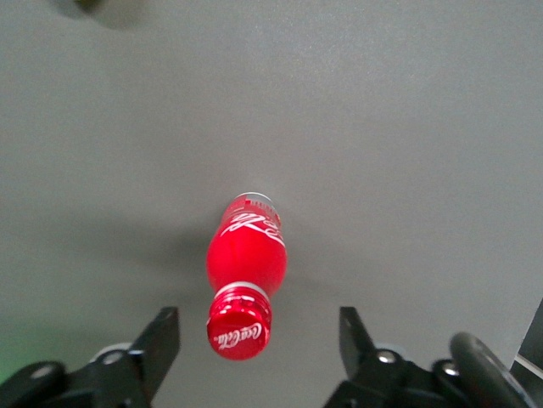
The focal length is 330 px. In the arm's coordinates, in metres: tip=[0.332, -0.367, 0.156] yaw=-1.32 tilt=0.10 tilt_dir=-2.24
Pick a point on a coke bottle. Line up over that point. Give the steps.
Coke bottle: at (246, 264)
Spot straight below the gripper: (254, 317)
Offset right in the picture ≈ -0.004 m
Offset up in the picture ≈ 0.022 m
Picture right, in the arm's axes = (cos(yaw), sin(yaw)) = (cos(-1.32), sin(-1.32)) = (0.248, -0.969)
Picture up, in the arm's axes = (-sin(yaw), cos(yaw)) = (0.969, 0.248)
Move = offset right * picture right + offset up * picture up = -0.004 * (0.248, -0.969) + 0.022 * (0.969, 0.248) = (0.020, 0.009) m
Target = tip + move = (0.332, -0.367) + (0.020, 0.009) = (0.352, -0.358) m
Distance to move = sqrt(0.020^2 + 0.009^2) = 0.022 m
Lined up before the move (within 0.02 m)? 0.022 >= 0.02, so no
